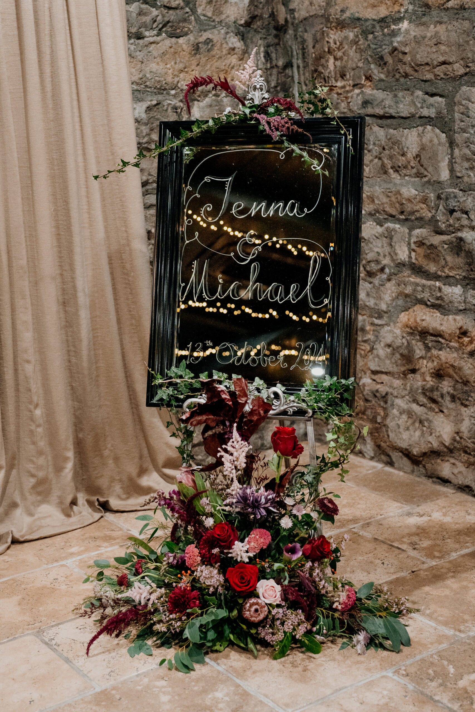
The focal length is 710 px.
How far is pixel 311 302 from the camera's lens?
2.07 m

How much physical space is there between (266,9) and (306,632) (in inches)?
103

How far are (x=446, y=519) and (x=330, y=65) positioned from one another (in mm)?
1996

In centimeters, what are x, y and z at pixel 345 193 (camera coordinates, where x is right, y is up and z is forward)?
(31, 47, 204)

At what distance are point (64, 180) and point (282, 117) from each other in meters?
0.92

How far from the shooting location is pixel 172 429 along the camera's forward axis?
295 cm

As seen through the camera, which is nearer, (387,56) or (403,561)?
(403,561)

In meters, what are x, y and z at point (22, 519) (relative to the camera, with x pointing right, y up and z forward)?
(-0.77, -0.59, 2.53)

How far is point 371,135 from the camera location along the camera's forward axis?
118 inches

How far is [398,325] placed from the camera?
3.02 metres

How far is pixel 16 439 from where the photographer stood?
8.36ft

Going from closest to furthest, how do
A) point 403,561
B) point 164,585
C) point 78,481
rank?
point 164,585 < point 403,561 < point 78,481

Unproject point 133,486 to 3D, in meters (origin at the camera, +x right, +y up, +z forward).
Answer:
(-0.41, -0.52, 2.78)

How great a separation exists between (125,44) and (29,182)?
2.09ft

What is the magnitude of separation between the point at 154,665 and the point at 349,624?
1.69ft

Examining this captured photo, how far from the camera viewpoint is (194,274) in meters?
2.14

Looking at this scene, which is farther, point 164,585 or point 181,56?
point 181,56

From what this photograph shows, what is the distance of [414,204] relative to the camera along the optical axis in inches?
114

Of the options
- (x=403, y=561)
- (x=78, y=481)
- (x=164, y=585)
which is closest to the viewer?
(x=164, y=585)

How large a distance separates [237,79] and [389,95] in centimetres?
65

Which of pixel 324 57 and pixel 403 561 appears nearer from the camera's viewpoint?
pixel 403 561

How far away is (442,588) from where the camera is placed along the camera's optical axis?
82.7 inches

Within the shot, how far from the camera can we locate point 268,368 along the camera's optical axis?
6.87 feet
